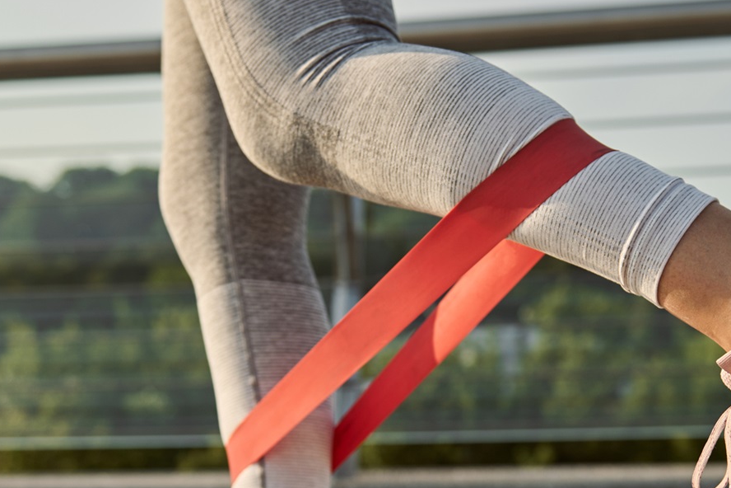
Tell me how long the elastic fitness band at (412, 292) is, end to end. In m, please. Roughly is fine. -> Around 0.34 meters.
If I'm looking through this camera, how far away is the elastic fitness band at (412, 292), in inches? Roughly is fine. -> Around 33 inches.
